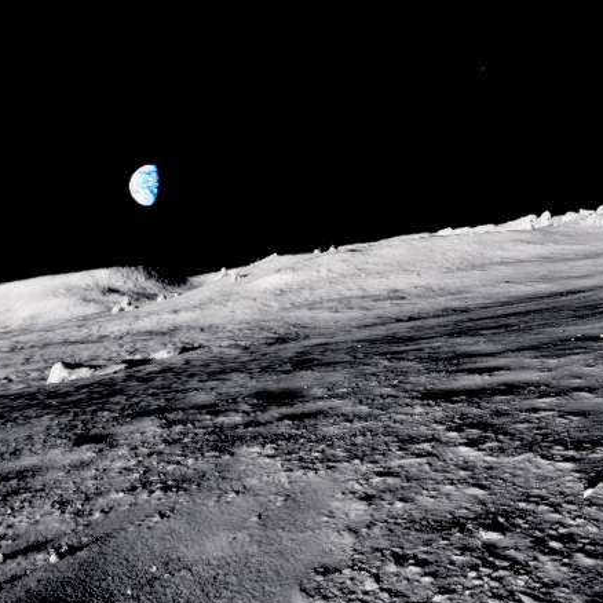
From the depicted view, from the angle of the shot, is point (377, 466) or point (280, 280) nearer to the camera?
point (377, 466)

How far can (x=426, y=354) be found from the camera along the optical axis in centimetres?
663

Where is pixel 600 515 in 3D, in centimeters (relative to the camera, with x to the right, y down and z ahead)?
(106, 76, 146)

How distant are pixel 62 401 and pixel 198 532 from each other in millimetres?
9709

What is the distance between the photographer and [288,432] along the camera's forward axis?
3.52 meters

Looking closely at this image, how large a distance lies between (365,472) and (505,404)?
137cm

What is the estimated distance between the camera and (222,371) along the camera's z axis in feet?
36.0

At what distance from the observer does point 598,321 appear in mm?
6490

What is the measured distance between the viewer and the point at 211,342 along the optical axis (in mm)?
38266

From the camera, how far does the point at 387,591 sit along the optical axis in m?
1.35

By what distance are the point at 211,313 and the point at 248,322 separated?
18.2 metres

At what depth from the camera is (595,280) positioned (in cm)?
3697

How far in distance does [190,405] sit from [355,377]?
2.17 meters

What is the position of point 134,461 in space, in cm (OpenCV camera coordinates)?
(-125, 123, 359)

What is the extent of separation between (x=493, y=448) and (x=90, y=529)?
2116 mm

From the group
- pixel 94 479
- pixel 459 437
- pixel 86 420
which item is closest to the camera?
pixel 459 437

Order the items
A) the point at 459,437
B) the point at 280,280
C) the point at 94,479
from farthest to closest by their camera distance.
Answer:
the point at 280,280 > the point at 94,479 > the point at 459,437

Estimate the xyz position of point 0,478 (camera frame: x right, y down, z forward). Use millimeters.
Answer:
(-2398, 1430, 3938)

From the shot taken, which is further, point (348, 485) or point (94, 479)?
point (94, 479)

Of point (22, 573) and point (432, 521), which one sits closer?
point (432, 521)

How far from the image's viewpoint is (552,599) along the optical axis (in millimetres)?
1139

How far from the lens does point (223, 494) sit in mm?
2472

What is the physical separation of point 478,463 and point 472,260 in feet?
221
